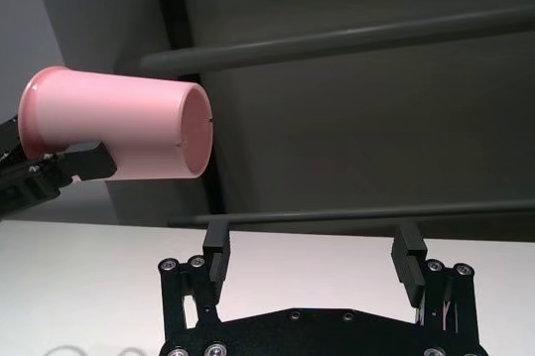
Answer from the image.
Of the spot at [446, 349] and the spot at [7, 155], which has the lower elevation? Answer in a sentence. It's the spot at [446, 349].
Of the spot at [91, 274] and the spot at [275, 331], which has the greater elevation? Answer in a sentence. It's the spot at [275, 331].
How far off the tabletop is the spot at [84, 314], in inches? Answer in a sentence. Its height is 0.0 inches.
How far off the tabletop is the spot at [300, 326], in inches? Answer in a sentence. Its height is 7.3 inches.
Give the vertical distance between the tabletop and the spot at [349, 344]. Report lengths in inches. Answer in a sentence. Its height is 7.2 inches.
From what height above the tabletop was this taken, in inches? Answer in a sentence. The camera is at 10.5 inches.
